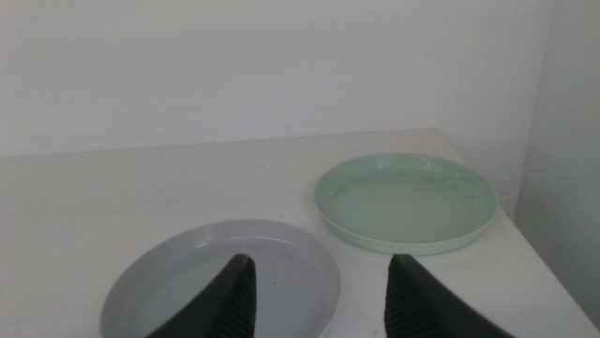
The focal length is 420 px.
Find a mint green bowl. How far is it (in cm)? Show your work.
Location: (404, 201)
Endpoints: (315, 198), (498, 209)
Apparent span = √((498 − 315)² + (209 − 198)²) = 183 px
True span ≈ 18.2 cm
Distance from the camera = focal length × true span ÷ apparent span = 420 × 18.2 ÷ 183 = 41.8 cm
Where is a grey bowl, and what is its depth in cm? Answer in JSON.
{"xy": [187, 281], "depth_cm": 36.8}
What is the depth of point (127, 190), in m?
0.529
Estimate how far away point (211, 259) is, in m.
0.393
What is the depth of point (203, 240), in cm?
41.4
